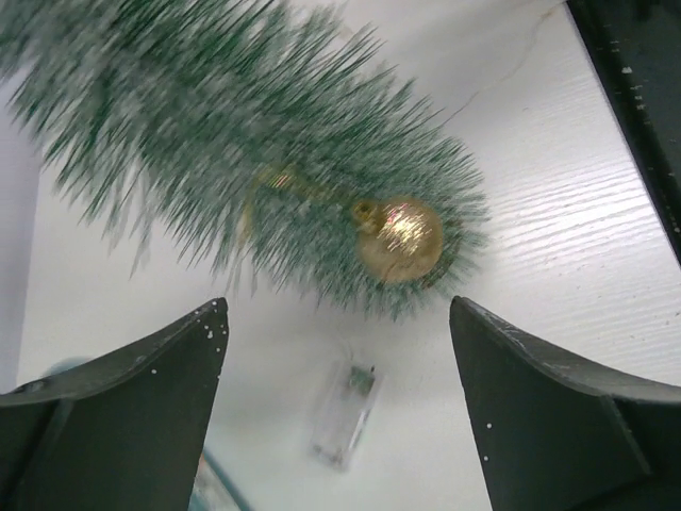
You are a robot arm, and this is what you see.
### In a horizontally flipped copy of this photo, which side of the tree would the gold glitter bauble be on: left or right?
left

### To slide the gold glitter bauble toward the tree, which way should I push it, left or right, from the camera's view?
left

